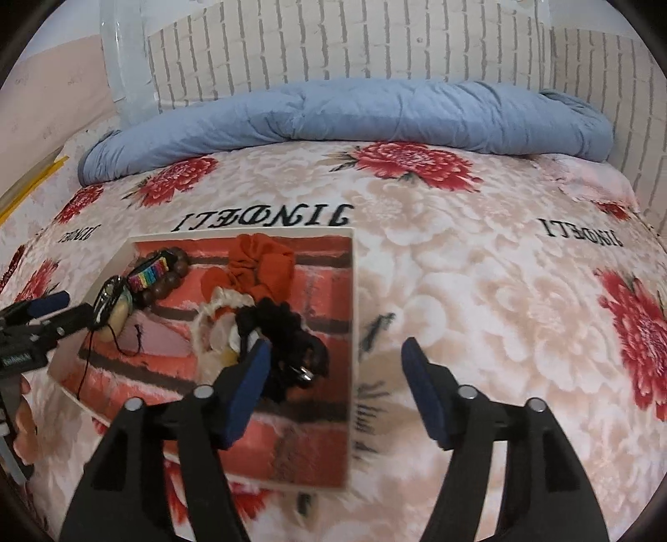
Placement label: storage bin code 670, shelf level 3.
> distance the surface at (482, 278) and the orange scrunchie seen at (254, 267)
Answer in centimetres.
22.7
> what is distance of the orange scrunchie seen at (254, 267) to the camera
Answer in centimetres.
22.6
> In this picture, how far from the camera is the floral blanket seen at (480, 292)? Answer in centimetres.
22.6
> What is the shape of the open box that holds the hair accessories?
Rectangular.
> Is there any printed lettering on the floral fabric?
Yes, there is.
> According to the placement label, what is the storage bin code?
The storage bin code is 670.
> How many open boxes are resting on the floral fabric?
There is one open box on the floral fabric.
